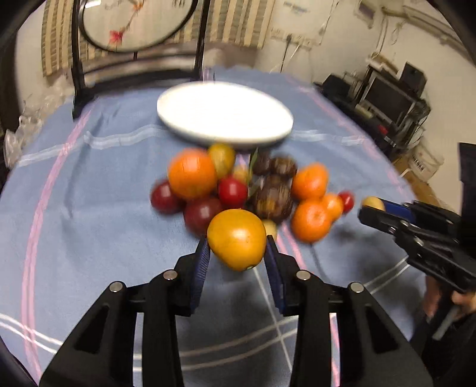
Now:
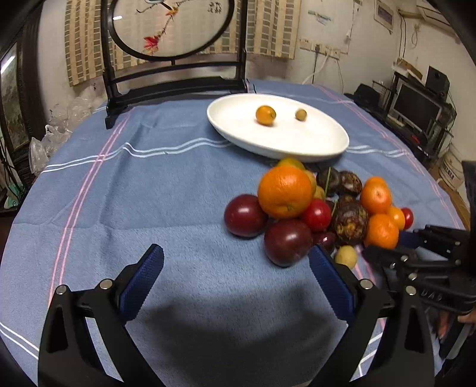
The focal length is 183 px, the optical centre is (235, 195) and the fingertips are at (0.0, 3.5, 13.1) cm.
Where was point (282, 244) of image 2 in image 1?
[195, 218]
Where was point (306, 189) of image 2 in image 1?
[208, 173]
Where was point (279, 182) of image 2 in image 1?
[182, 168]
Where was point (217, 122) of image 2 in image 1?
[162, 112]
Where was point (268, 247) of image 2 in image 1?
[185, 221]
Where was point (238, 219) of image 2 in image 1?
[160, 199]
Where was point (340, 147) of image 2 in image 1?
[283, 133]
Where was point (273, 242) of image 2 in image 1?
[189, 217]
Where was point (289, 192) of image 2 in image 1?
[191, 176]
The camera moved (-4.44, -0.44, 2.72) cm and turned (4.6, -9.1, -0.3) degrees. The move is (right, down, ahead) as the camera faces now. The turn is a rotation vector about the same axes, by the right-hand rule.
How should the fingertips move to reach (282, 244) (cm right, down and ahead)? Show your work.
Match in image 1: (195, 218)
Lens distortion: small
Without the rotation = (195, 218) rotated by (-4.6, 9.1, 0.3) degrees = (224, 232)
Disparity in x = 224 - 282 = -58 px
Pixels from centre = 224 - 235 = -11 px
Depth = (focal length * move right - pixels from centre * move ahead) / disparity = (183 * (-4.44) - (-11) * 2.72) / (-58) = (-812.52 - (-29.92)) / (-58) = -782.6 / (-58) = 13.5 cm
Right of the camera ~ 3.6 cm
Down from the camera ~ 3.7 cm
Offset = (right, down, depth) - fingertips = (3.6, 3.7, 13.5) - (0.0, 3.5, 13.1) = (3.6, 0.2, 0.4) cm
Between the fingers? maybe
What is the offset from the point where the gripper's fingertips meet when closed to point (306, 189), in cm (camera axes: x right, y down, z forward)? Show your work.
Match in image 1: (208, 173)
Lens distortion: small
Without the rotation = (208, 173) rotated by (-4.6, 9.1, 0.3) degrees = (237, 188)
Disparity in x = 237 - 306 = -69 px
Pixels from centre = 237 - 235 = 2 px
Depth = (focal length * move right - pixels from centre * move ahead) / disparity = (183 * (-4.44) - 2 * 2.72) / (-69) = (-812.52 - 5.44) / (-69) = -817.96 / (-69) = 11.9 cm
Right of the camera ~ 4.8 cm
Down from the camera ~ -0.4 cm
Offset = (right, down, depth) - fingertips = (4.8, -0.4, 11.9) - (0.0, 3.5, 13.1) = (4.8, -3.9, -1.2) cm
Between the fingers? no
